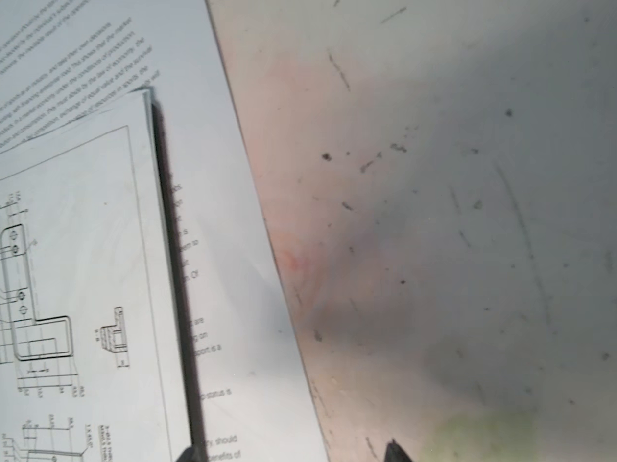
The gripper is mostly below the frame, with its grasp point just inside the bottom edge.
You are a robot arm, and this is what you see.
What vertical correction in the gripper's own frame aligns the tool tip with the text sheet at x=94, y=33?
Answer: up: 115 mm
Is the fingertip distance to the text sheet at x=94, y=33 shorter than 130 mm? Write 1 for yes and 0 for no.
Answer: 0
